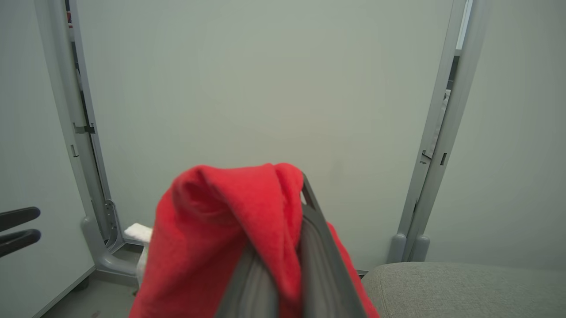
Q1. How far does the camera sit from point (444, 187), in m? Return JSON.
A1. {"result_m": 0.597}

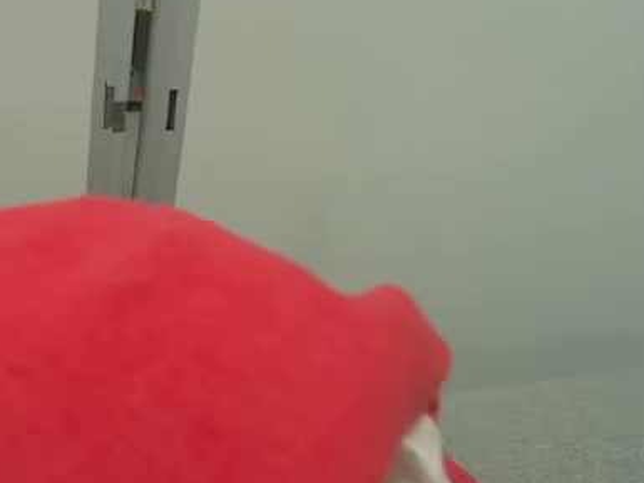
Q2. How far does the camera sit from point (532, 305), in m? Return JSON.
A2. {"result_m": 0.993}

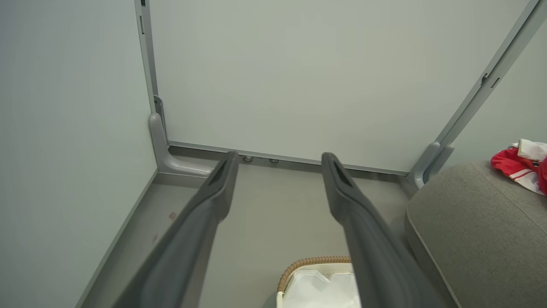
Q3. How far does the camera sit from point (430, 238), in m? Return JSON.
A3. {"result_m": 0.507}

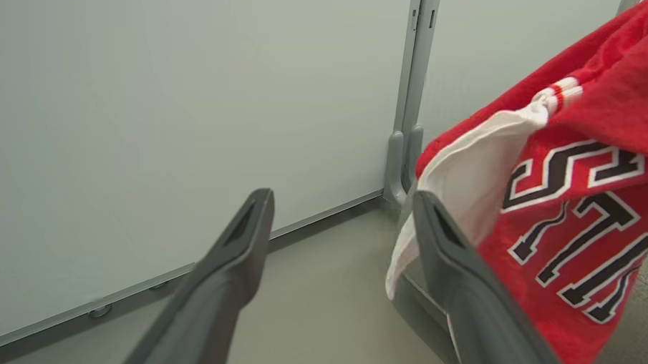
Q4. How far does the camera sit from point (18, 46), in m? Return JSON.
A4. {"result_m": 0.387}

